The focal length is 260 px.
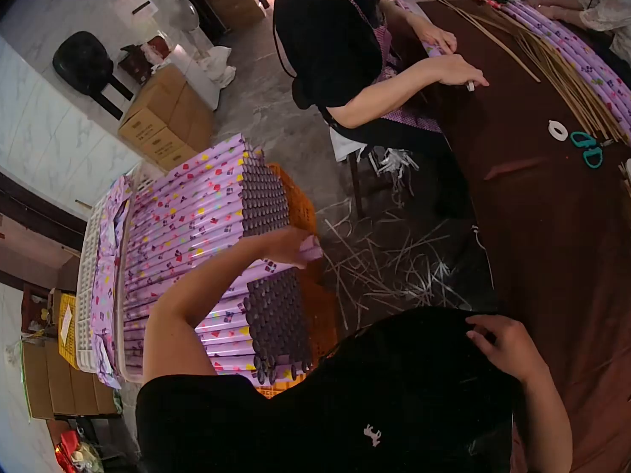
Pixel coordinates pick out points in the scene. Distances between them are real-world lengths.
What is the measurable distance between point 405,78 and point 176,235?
710 millimetres

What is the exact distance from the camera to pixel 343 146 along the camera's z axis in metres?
0.860

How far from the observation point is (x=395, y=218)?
3.931 ft

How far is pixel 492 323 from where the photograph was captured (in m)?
0.288

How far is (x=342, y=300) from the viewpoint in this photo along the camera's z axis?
1159 mm

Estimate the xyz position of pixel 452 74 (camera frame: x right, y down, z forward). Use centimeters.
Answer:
(26.3, -32.6, 38.9)

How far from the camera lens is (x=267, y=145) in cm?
174.1

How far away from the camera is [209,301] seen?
13.50 inches

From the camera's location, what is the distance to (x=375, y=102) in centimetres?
46.9

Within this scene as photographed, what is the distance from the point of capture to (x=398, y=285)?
108.6cm

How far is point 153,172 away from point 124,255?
36.0 cm

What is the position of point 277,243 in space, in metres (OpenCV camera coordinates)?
(-0.066, 0.012, 0.454)

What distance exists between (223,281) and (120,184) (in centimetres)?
57.9

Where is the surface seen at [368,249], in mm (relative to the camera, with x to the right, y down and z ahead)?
(250, 62, 1210)

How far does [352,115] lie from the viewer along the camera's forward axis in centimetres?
50.5
